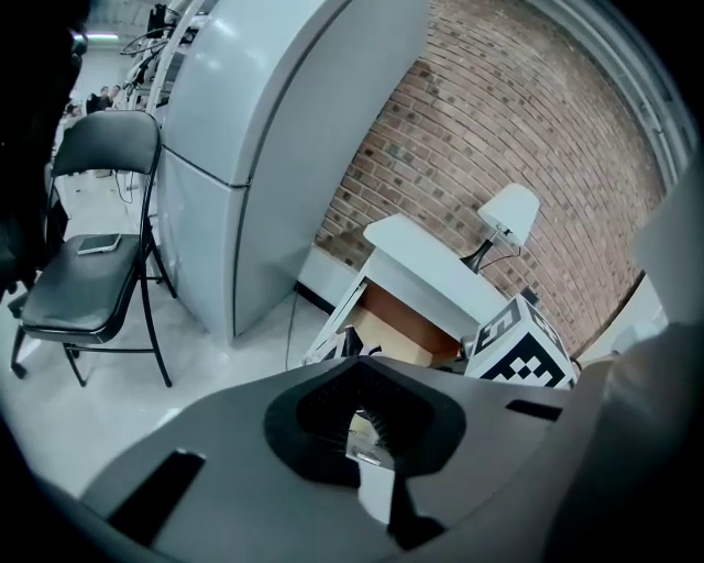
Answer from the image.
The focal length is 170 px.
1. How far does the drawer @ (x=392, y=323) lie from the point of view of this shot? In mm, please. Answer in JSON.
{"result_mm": 420}
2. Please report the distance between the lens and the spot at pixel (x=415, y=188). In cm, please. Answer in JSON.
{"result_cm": 66.8}
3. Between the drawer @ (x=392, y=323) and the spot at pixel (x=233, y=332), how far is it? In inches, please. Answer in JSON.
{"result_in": 25.2}
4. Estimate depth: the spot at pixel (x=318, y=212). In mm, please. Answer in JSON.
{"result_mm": 697}
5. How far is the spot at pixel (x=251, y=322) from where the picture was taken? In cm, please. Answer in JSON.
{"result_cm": 70.8}
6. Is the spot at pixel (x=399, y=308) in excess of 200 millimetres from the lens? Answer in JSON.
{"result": true}
